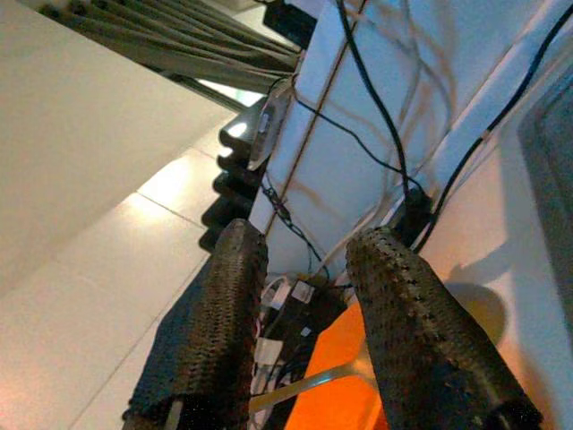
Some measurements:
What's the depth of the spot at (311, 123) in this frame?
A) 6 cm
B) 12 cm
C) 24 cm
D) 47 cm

D) 47 cm

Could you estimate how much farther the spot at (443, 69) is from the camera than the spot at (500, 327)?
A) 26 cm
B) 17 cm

B) 17 cm

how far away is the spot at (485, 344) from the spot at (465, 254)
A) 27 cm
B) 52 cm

A) 27 cm

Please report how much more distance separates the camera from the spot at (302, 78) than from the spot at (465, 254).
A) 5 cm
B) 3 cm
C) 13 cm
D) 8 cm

C) 13 cm

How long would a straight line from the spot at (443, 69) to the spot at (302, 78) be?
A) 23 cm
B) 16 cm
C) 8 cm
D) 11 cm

B) 16 cm

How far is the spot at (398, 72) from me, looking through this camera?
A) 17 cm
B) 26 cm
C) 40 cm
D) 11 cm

C) 40 cm

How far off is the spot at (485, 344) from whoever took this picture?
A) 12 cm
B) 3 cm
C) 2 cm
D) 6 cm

D) 6 cm

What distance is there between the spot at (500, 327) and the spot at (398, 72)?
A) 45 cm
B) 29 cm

B) 29 cm

